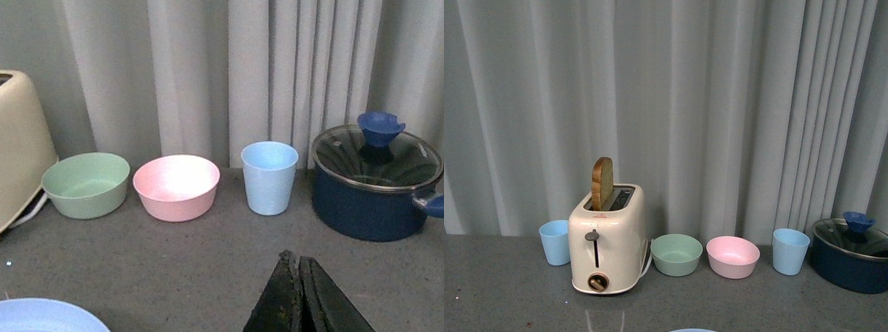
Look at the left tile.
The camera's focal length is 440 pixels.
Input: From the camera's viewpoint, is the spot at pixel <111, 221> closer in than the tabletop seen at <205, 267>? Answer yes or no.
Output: No.
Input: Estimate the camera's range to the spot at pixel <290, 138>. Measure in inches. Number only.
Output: 26.7
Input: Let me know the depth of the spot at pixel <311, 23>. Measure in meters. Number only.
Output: 0.574
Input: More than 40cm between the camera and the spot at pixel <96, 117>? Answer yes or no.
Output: Yes.
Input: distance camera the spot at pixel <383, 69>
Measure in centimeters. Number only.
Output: 64.0
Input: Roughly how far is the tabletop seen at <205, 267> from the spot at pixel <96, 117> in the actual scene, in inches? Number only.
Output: 11.9
